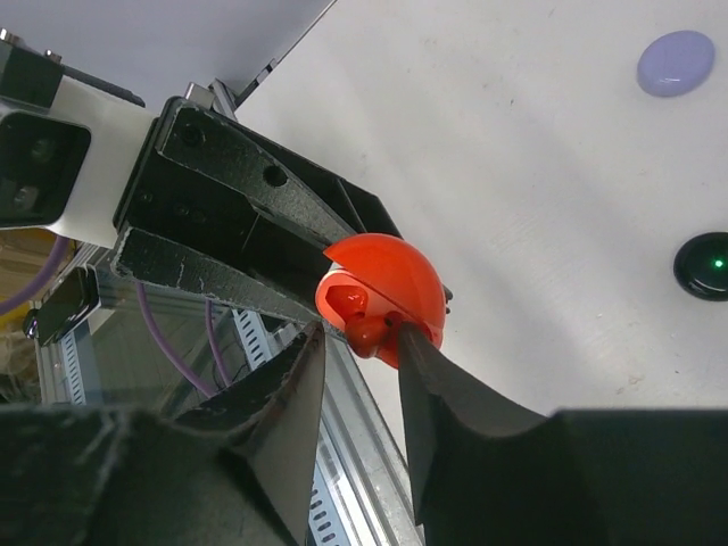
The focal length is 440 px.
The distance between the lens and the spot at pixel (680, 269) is 0.31 metres.
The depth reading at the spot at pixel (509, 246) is 0.40 metres.
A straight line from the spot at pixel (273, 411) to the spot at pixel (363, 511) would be 0.40 metres long.
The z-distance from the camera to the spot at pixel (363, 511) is 0.42 metres.
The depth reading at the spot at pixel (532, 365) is 0.37 metres.
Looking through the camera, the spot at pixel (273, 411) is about 0.08 metres away.
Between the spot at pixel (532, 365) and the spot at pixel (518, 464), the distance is 0.35 metres.
